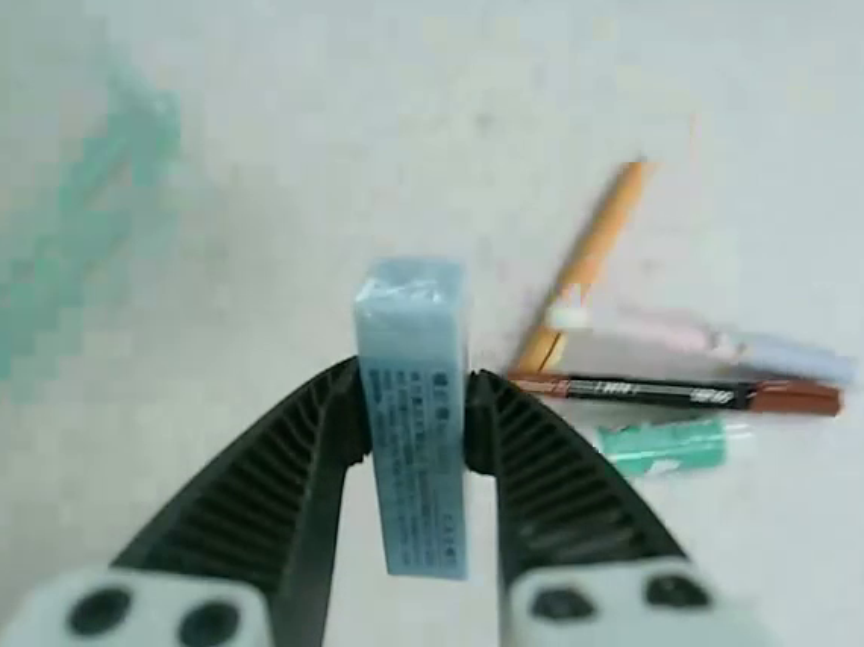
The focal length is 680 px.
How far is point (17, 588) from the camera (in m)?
0.244
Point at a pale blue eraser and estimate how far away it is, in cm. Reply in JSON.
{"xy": [411, 302], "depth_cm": 11.7}
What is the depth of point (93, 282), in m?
0.270
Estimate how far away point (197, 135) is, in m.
0.285
